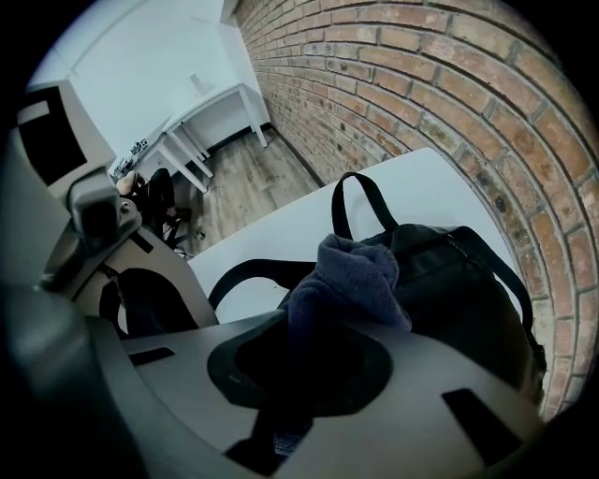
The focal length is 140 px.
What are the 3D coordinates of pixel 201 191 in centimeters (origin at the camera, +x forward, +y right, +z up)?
(146.9, -120.1, 58.4)

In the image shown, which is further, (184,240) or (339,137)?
(184,240)

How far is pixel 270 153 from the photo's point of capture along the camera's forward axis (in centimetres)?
142.2

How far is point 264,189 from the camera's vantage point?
4.105ft

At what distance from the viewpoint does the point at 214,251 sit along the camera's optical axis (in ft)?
0.723

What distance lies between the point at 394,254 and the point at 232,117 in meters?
2.264

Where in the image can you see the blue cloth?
[350, 281]

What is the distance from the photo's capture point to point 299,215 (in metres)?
0.213

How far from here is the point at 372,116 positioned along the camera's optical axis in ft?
1.084

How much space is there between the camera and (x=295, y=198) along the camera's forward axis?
1.142 meters

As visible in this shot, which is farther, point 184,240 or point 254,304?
point 184,240

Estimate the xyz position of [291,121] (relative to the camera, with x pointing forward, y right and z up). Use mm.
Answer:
(935, -69, 947)

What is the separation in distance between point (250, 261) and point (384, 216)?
0.177 meters

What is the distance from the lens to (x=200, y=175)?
63.08 inches

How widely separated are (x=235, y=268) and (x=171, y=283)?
0.330 ft

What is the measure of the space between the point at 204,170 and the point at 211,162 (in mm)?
376

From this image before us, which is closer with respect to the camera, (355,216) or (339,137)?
(355,216)

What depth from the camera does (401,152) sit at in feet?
1.045
